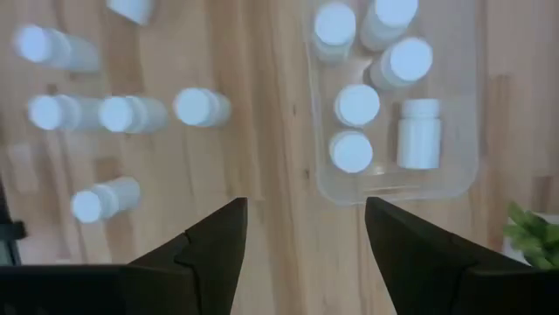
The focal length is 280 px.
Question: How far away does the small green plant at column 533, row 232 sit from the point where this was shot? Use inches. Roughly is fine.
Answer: 9in

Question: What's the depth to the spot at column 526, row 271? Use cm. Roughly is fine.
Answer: 5cm

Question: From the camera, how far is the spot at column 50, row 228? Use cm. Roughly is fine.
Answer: 39cm

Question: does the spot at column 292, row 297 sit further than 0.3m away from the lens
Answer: yes

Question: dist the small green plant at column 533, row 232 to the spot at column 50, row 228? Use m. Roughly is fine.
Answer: 0.55m

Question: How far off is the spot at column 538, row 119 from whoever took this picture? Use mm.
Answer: 305mm

